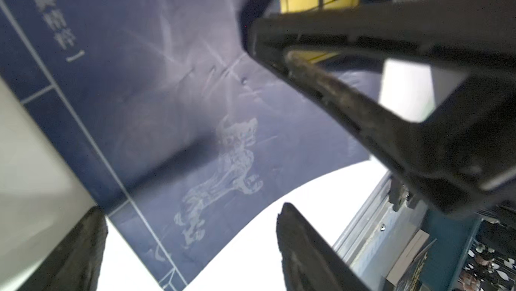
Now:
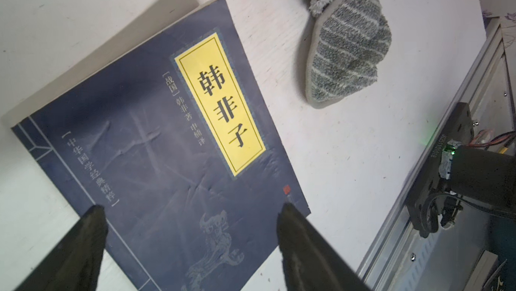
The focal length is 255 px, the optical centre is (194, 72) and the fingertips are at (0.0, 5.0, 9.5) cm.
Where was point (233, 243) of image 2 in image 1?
[254, 166]
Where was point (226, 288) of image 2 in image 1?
[231, 220]
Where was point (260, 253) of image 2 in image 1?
[283, 185]
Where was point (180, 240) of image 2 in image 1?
[182, 146]
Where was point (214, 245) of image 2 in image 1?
[229, 164]
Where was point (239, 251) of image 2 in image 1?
[259, 178]
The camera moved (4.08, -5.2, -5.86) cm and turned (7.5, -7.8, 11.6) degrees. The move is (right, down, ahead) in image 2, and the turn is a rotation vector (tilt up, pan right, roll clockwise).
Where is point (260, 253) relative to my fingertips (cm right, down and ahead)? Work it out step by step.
Same point in image 1: (283, 185)
Lens distortion: small
With the camera's turn undone = (283, 185) rotated by (-7.5, 7.8, -11.6) degrees = (360, 210)
Disparity in x = 360 − 260 = 100 px
Pixels from centre = 360 − 194 = 166 px
Depth = (focal length × move right − pixels from centre × move ahead) / disparity = (255 × 4.08 − 166 × (-5.86)) / 100 = (1040.4 − (-972.76)) / 100 = 2013.16 / 100 = 20.1 cm
Right of the camera ≈ 5.2 cm
Down from the camera ≈ 13.3 cm
From the fingertips = (right, down, depth) − fingertips = (5.2, 13.3, 20.1) − (0.0, 5.0, 9.5) = (5.2, 8.3, 10.6) cm
Between the fingers? no
